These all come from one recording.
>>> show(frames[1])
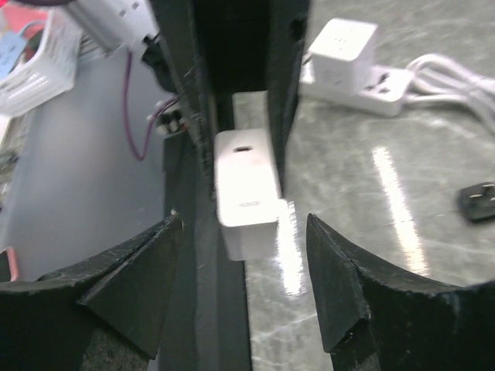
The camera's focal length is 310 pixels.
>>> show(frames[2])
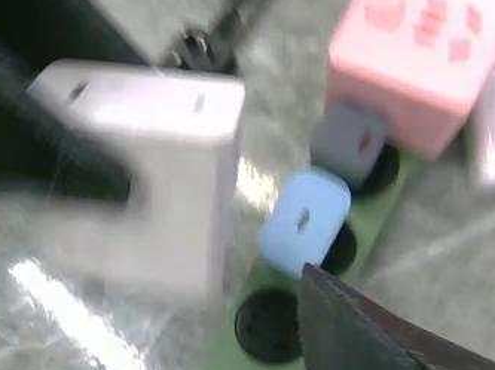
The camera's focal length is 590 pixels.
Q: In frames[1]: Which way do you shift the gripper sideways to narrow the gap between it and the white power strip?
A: Right.
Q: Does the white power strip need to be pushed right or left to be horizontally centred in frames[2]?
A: Right.
